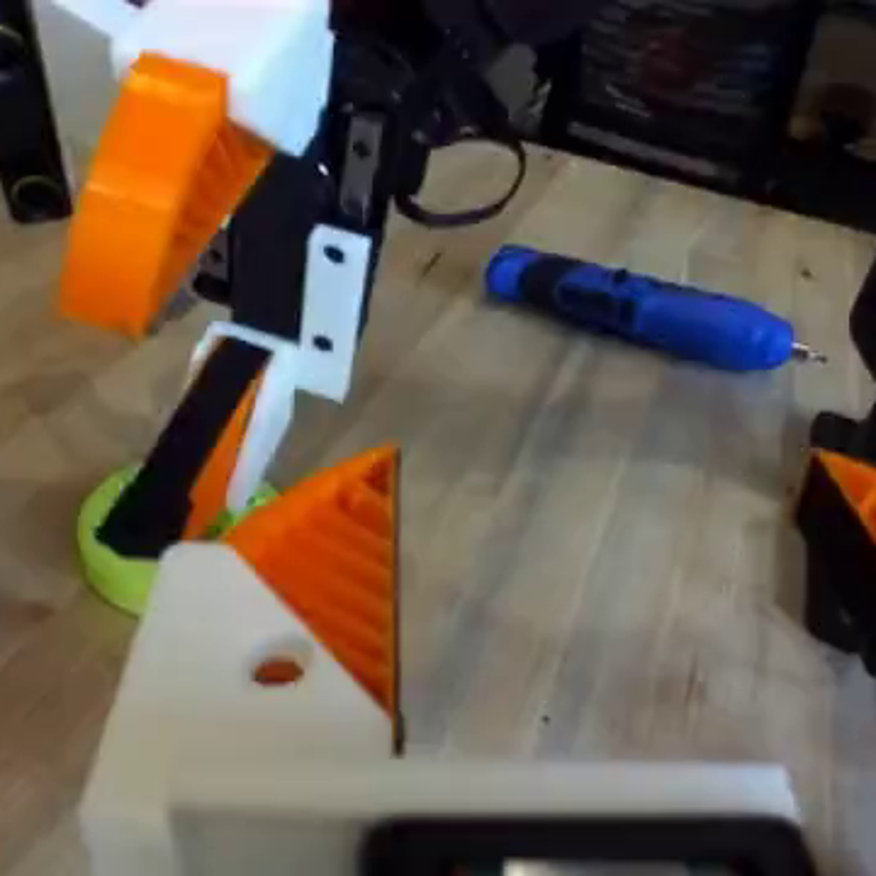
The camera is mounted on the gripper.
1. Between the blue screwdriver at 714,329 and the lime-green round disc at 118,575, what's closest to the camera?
lime-green round disc
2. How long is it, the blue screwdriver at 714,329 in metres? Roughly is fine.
0.25
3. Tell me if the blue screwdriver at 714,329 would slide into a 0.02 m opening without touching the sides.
No.
